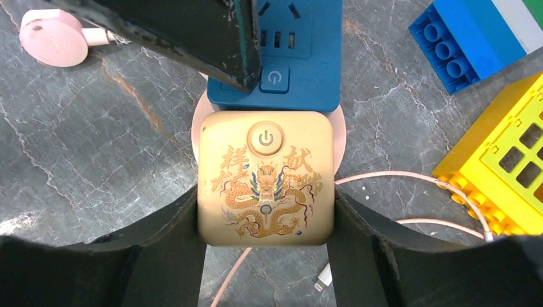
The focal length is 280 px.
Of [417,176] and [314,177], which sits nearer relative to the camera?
[314,177]

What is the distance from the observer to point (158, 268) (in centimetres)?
7.7

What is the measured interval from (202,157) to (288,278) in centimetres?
12.8

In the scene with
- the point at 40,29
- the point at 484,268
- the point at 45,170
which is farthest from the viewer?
the point at 45,170

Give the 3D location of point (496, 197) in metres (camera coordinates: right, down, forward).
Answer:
(0.145, 0.029, 0.178)

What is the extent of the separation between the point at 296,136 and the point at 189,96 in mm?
125

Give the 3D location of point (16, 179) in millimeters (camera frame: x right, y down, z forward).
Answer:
(-183, 19, 197)

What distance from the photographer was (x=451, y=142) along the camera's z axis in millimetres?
214

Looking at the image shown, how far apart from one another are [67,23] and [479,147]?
283mm

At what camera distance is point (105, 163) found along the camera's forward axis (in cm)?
20.1

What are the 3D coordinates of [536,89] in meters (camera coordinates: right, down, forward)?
(0.179, -0.043, 0.188)

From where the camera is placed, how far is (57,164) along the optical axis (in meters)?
0.199

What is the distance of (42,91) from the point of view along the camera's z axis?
0.205 metres

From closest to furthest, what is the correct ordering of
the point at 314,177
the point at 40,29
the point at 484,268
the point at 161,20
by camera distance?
the point at 484,268 < the point at 161,20 < the point at 314,177 < the point at 40,29

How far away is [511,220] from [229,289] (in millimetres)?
192

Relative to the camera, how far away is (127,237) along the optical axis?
0.246 feet

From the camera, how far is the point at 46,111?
0.203 metres

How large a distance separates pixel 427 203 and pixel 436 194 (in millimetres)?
10

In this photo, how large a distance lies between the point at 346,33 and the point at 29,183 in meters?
0.262

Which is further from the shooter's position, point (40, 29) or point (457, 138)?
point (457, 138)

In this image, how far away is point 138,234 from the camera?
0.255 ft

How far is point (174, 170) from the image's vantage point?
203 mm
